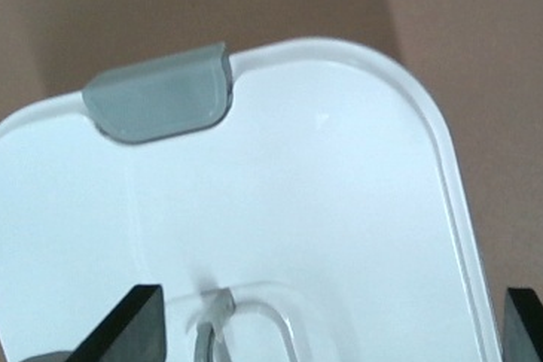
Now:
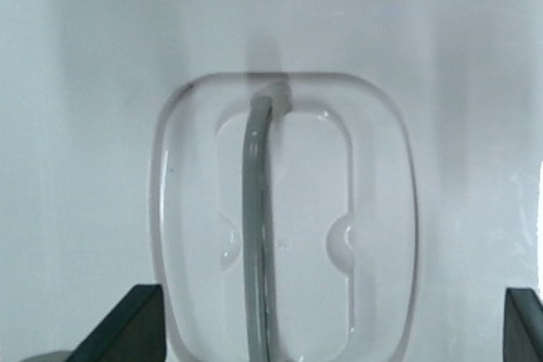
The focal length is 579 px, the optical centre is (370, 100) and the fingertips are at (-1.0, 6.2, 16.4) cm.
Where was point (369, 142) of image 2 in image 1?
[299, 321]
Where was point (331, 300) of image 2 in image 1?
out of view
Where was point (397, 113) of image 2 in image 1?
[311, 300]
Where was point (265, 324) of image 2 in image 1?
out of view
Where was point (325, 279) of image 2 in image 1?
out of view
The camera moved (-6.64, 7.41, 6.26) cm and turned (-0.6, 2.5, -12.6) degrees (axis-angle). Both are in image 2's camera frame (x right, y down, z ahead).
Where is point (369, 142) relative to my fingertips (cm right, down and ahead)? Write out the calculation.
In image 1: (299, 321)
Lens distortion: small
Without the rotation = (299, 321) rotated by (0.6, -2.5, 12.6) degrees = (228, 292)
Parallax in y = 292 - 142 = 150 px
Pixels from centre = 292 - 100 = 192 px
Depth = (focal length × move down - pixels from centre × move ahead) / parallax = (579 × 7.41 - 192 × 6.26) / 150 = (4290.39 - 1201.92) / 150 = 3088.47 / 150 = 20.6 cm
Right of the camera = (x - centre x) × depth / focal length = (369 - 370) × 20.6 / 579 = 0.0 cm
Down from the camera = (y - centre y) × depth / focal length = (142 - 100) × 20.6 / 579 = 1.5 cm
From the fingertips = (right, down, depth) - fingertips = (0.0, 1.5, 20.6) - (-1.0, 6.2, 16.4) = (1.0, -4.7, 4.2) cm
Would the fingertips close on that exact spot? no
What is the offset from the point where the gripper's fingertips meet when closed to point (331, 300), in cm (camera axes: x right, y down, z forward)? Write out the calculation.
In image 1: out of view, so can't triangulate
Depth ≈ 21.4 cm
Right of the camera = (x - centre x) × depth / focal length = (331 - 370) × 21.4 / 579 = -1.4 cm
Down from the camera = (y - centre y) × depth / focal length = (300 - 100) × 21.4 / 579 = 7.4 cm
From the fingertips = (right, down, depth) - fingertips = (-1.4, 7.4, 21.4) - (-1.0, 6.2, 16.4) = (-0.4, 1.2, 5.0) cm
Would the fingertips close on that exact spot? no
